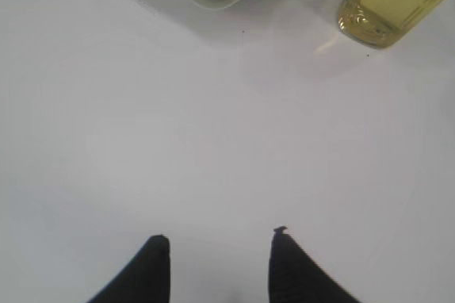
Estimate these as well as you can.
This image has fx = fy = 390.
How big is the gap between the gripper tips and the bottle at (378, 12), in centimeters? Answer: 29.2
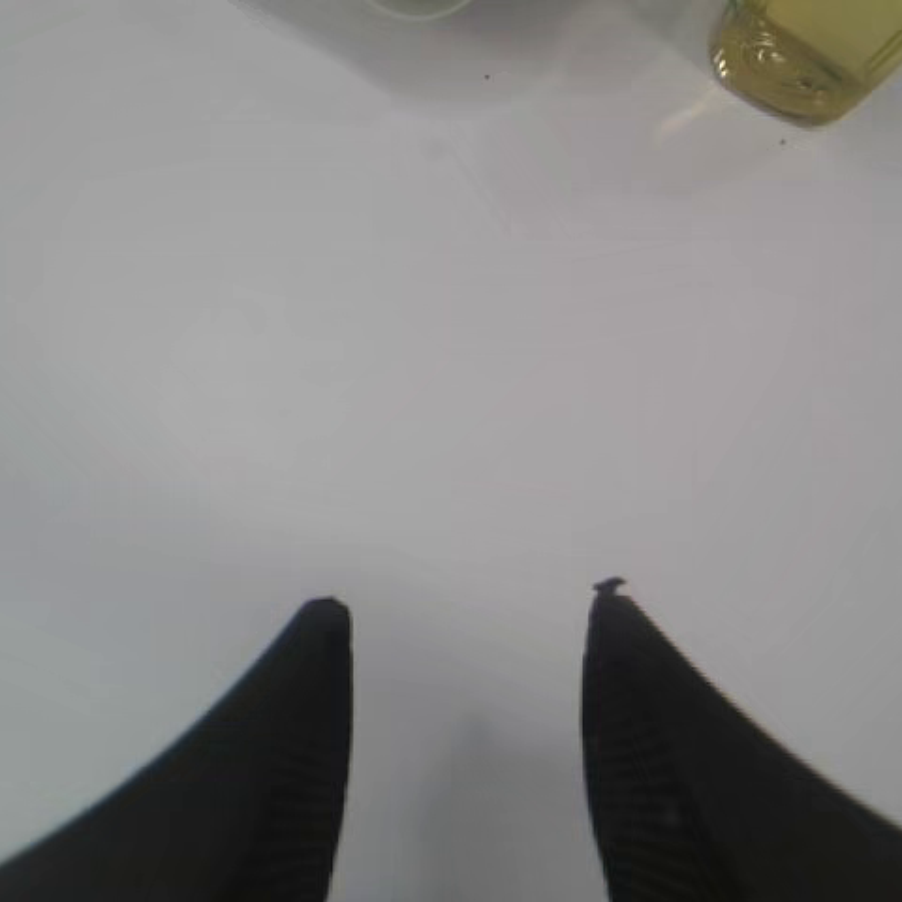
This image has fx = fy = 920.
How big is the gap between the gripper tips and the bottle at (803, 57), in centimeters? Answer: 29.5
